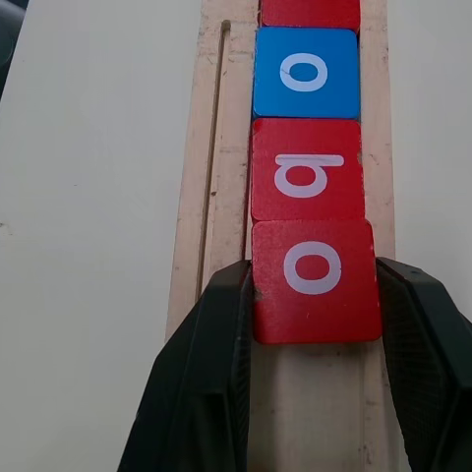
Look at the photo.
the small blue block z-depth ... 11.3cm
the small blue block real width ... 3.0cm
